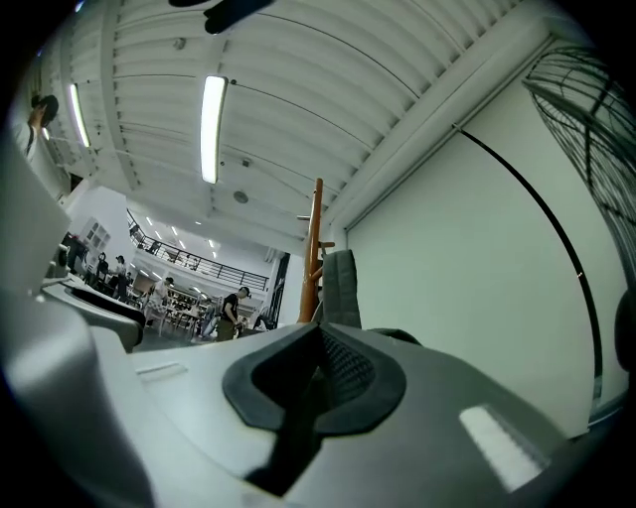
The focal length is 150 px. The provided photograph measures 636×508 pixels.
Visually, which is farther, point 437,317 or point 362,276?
point 362,276

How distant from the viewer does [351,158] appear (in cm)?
156.2

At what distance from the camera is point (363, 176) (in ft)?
5.237

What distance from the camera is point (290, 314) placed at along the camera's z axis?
9.020ft

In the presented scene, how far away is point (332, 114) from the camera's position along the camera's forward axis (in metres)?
1.168

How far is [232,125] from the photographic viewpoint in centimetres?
123.6

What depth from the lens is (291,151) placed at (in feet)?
5.040

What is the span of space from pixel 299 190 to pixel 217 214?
1.682 metres

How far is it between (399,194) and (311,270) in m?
1.420

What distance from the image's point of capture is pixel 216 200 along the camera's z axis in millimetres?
2224

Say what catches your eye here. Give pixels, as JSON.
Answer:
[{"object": "dark strap", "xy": [297, 428]}]

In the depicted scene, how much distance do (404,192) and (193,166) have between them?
2.742m

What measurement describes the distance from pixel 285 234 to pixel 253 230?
2.055 feet

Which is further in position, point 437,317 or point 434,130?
point 434,130

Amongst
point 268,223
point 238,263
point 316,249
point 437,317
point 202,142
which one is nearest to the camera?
point 316,249

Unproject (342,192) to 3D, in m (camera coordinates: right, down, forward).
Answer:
(0.320, -0.787, 1.947)

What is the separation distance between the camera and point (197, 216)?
228.9 cm

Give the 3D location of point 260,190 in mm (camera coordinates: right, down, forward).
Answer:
(-852, -895, 2034)
